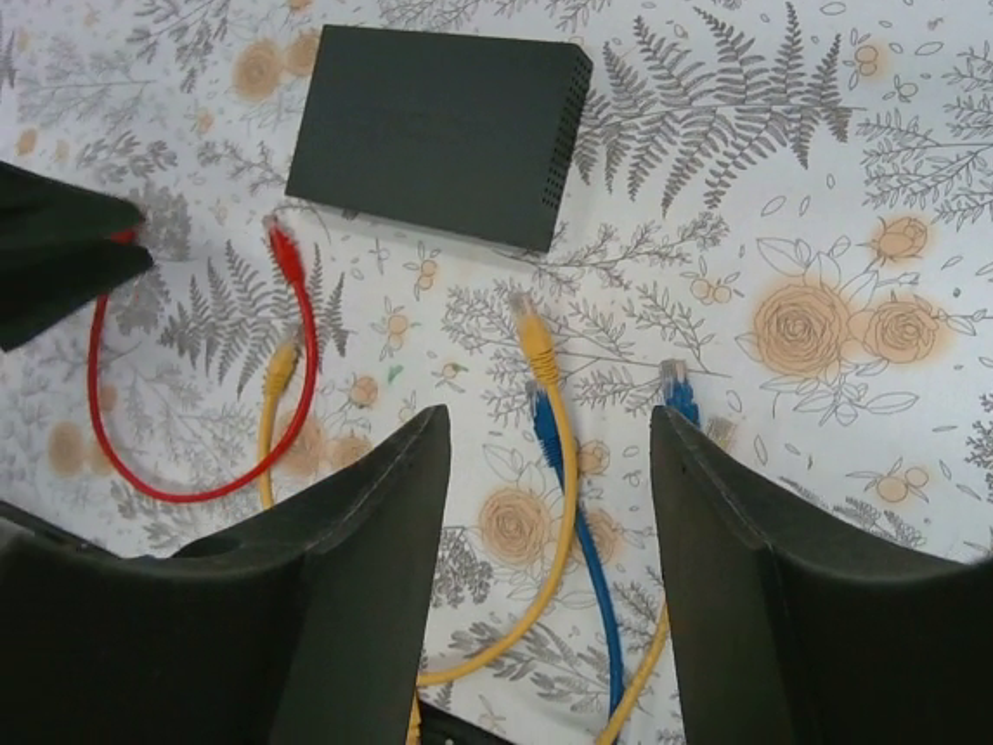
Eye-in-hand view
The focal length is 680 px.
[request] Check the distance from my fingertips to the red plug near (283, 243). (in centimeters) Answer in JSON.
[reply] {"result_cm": 31.3}
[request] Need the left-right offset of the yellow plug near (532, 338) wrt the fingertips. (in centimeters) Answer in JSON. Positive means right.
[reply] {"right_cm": -1.0}
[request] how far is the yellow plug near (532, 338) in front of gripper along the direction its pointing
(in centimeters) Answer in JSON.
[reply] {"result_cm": 13.5}
